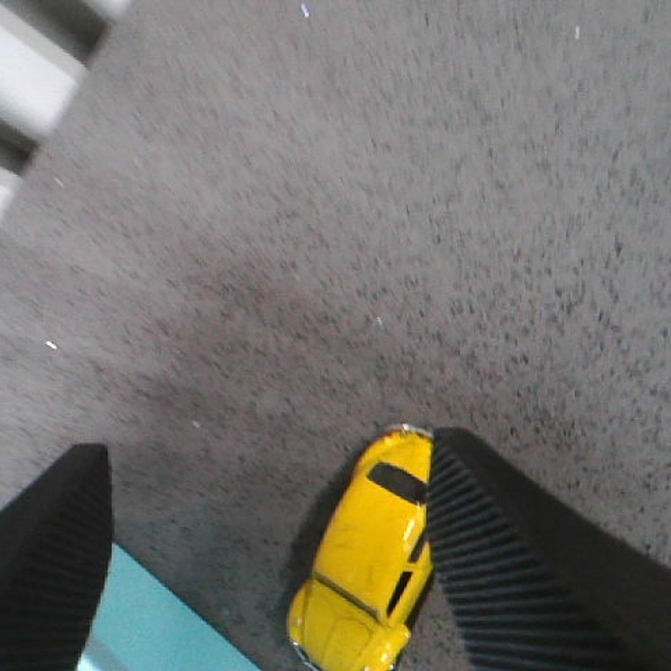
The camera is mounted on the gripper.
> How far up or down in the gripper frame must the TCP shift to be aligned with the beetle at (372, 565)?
down by 125 mm
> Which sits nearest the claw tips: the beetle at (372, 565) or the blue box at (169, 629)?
beetle
